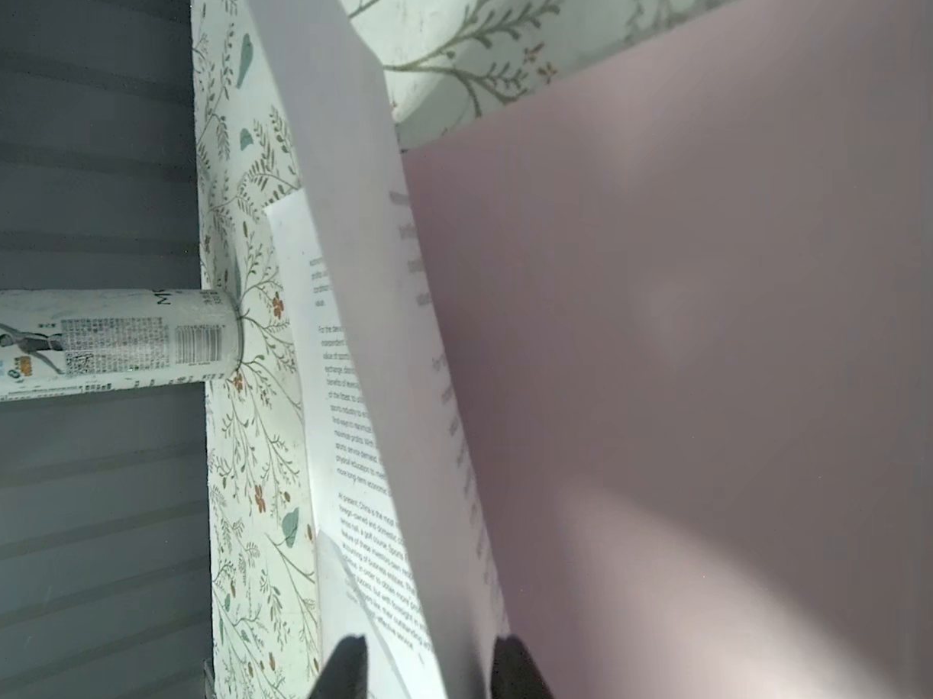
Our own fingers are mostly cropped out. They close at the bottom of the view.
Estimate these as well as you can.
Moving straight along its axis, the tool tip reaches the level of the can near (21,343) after 18.3 centimeters.
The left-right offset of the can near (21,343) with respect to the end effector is 20.7 centimeters left.
